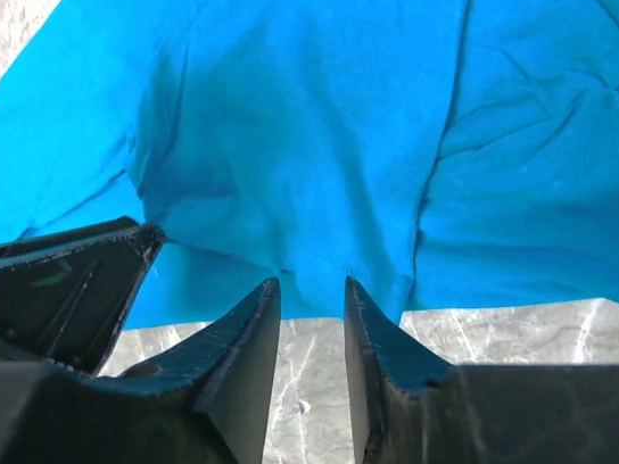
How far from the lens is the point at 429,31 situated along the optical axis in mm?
155

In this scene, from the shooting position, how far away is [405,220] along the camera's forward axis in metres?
0.184

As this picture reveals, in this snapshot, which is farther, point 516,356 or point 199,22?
point 199,22

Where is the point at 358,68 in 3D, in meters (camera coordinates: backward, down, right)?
(-0.174, -0.064, 0.019)

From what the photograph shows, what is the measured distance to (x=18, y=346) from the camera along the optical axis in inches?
7.29

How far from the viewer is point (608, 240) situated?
0.467ft

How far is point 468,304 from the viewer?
0.589ft

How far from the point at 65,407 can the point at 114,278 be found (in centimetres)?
19.5

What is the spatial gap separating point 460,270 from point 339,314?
0.065 m

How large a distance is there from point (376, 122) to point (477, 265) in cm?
6.9

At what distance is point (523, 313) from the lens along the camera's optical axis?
0.173 metres

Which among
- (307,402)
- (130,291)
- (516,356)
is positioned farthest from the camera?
(307,402)

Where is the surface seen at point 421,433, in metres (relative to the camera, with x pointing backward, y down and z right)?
(-0.042, 0.019, 0.011)

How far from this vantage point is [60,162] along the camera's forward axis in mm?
327

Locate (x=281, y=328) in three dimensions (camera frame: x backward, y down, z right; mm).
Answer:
(-257, 55, -16)

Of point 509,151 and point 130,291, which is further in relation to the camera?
point 130,291

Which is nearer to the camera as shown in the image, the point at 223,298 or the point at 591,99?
the point at 591,99

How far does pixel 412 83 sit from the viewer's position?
16.3 cm

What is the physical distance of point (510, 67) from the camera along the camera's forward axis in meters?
0.145

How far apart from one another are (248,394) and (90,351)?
147mm

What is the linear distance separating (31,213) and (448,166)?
351mm

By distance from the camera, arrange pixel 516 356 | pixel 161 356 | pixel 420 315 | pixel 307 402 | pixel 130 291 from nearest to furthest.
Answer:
pixel 161 356 < pixel 516 356 < pixel 420 315 < pixel 130 291 < pixel 307 402

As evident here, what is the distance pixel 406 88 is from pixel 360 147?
31mm
